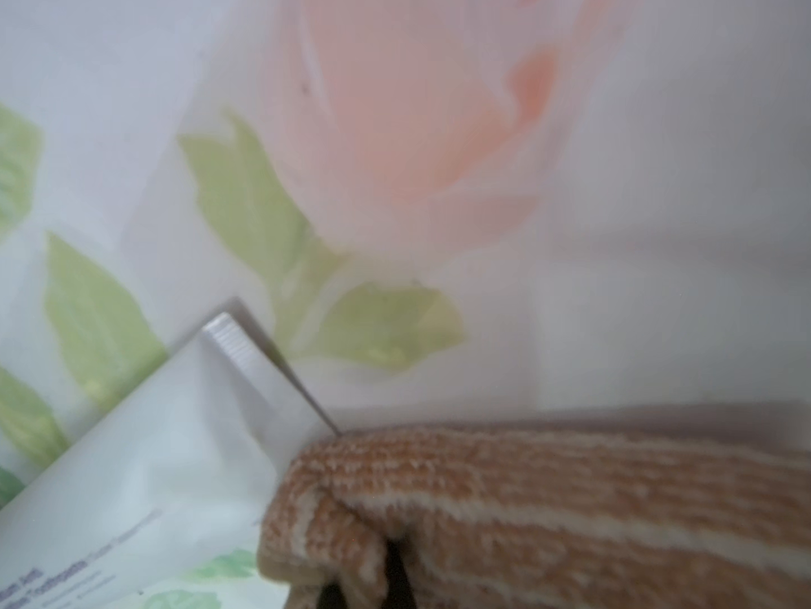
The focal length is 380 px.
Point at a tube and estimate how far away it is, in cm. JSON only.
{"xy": [145, 500], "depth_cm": 8.8}
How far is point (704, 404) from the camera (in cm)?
6.7
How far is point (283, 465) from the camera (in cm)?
8.8
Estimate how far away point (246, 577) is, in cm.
12.1
